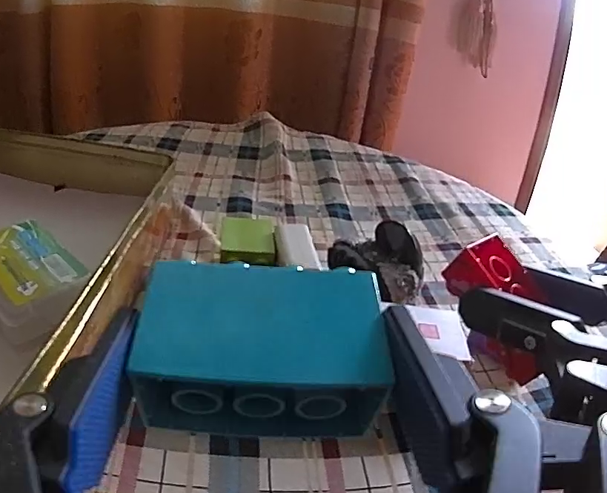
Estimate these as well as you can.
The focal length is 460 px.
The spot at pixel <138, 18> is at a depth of 24.4 inches.
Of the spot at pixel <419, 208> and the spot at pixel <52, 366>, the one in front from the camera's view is the spot at pixel <52, 366>.
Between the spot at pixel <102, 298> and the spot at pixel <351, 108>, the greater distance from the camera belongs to the spot at pixel <351, 108>.
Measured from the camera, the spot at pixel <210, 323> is 4.3 inches away.
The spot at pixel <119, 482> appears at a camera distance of 5.9 inches.
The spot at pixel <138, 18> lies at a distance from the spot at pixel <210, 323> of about 26.7 inches.
